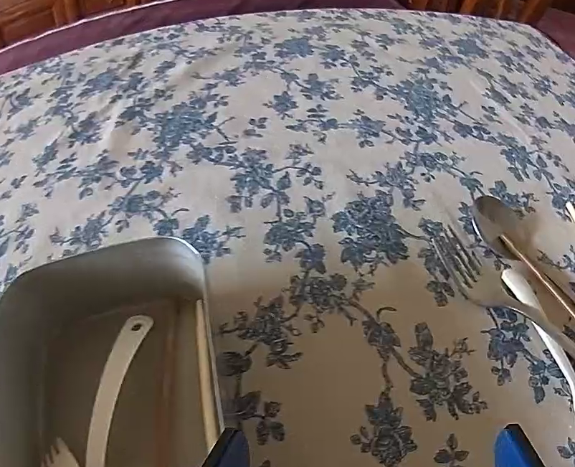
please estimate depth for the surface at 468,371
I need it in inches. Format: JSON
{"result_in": 8.7}
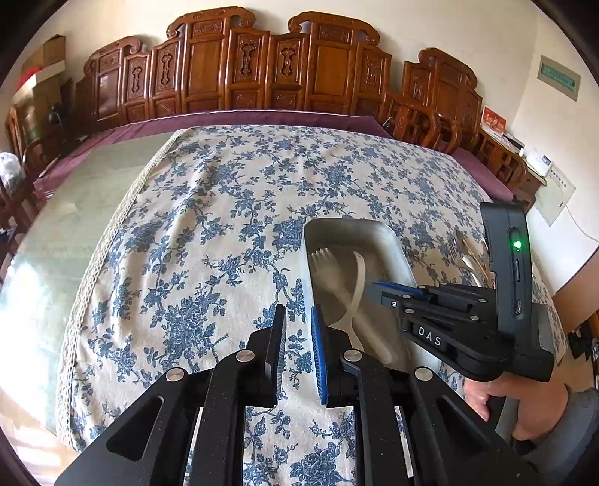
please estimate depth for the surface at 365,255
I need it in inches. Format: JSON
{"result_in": 12.5}
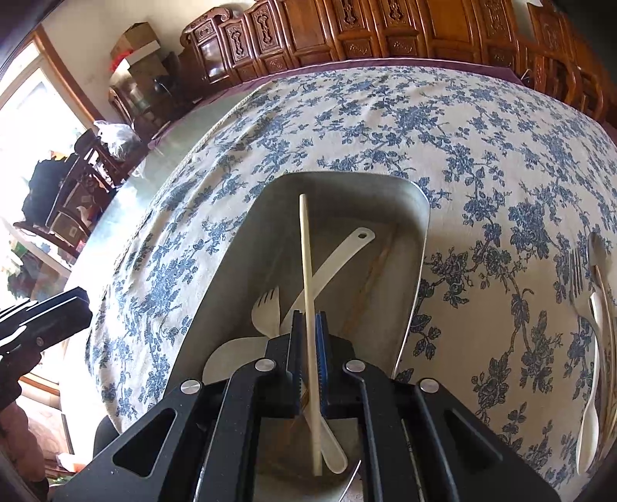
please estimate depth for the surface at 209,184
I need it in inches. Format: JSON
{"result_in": 12.4}
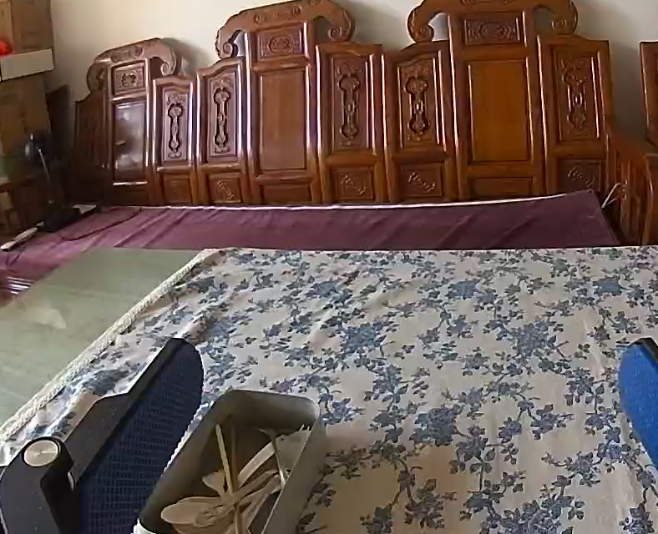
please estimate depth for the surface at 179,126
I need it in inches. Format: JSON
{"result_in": 72.4}
